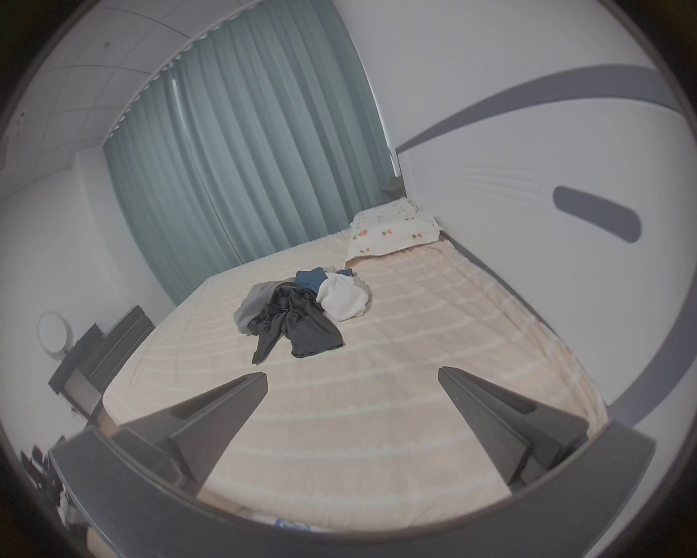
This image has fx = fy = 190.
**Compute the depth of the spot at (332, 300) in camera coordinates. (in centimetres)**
52.8 centimetres

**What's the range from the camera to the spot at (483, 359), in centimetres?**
29.4 centimetres

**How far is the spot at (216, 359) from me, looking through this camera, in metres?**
0.537 metres

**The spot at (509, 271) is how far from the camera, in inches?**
14.4 inches

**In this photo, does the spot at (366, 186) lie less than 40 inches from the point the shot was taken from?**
no

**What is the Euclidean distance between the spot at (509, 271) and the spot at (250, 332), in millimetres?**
812 millimetres

